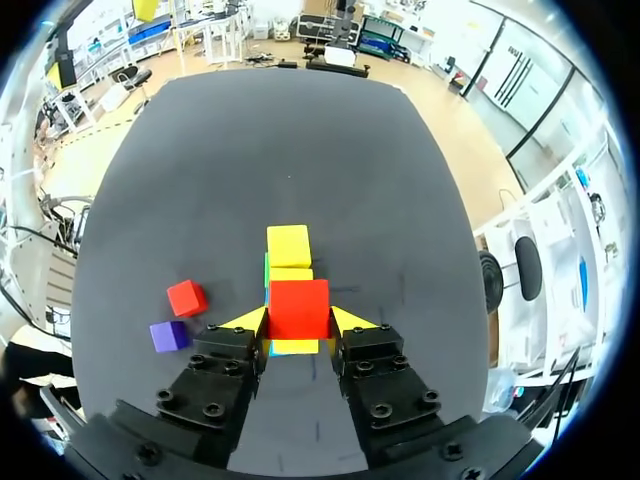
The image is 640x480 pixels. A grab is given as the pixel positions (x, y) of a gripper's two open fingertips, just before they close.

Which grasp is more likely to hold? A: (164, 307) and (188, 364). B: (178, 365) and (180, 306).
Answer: A

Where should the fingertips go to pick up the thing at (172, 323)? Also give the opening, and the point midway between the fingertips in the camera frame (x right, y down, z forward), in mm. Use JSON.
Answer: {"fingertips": [[155, 320], [195, 354]], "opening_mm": 62, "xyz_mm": [-145, 114, 177]}

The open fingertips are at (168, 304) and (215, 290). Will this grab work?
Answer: Yes

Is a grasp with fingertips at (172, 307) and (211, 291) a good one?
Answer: Yes

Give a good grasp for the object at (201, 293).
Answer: [[174, 274], [211, 327]]

